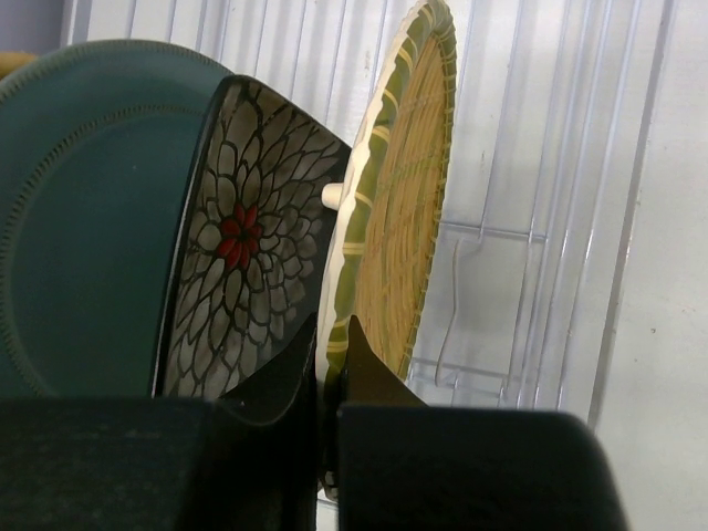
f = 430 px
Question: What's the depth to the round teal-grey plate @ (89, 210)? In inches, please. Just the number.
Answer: 7.3

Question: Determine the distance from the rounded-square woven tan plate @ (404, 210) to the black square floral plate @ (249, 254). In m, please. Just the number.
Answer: 0.068

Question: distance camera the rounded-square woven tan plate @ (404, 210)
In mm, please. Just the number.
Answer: 183

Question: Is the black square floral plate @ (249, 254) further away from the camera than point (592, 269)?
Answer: no

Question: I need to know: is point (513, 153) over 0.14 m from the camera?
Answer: yes

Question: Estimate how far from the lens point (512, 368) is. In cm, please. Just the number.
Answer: 30.5

